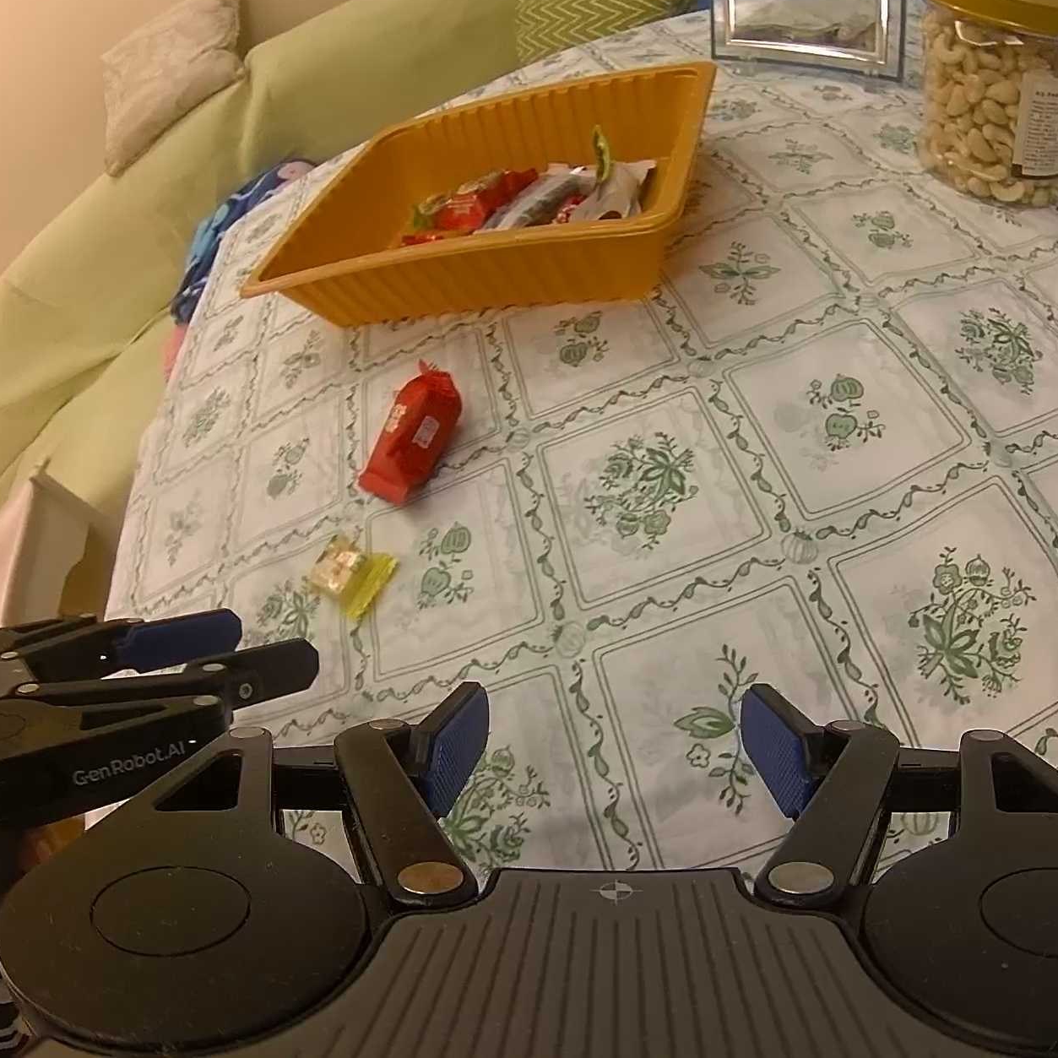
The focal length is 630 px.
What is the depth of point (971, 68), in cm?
23.0
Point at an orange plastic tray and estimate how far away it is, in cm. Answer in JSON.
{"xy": [342, 263], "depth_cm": 28.9}
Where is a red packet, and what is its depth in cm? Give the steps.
Position in the image: (426, 411)
Edges: (386, 499), (444, 371)
Span in pixels = sqrt((444 - 386)^2 + (499 - 371)^2) = 141 px
Real span ≈ 6.3 cm
Distance from the camera = focal length * real span / span in pixels = 630 * 6.3 / 141 = 28.1 cm
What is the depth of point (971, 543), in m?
0.198
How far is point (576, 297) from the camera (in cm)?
31.0
